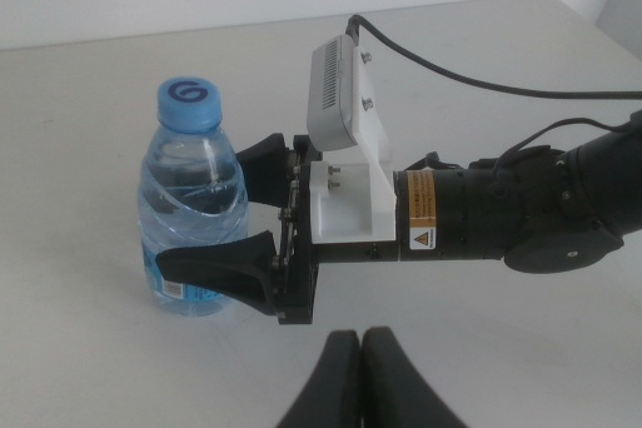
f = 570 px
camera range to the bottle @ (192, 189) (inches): 12
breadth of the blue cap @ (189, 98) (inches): 1
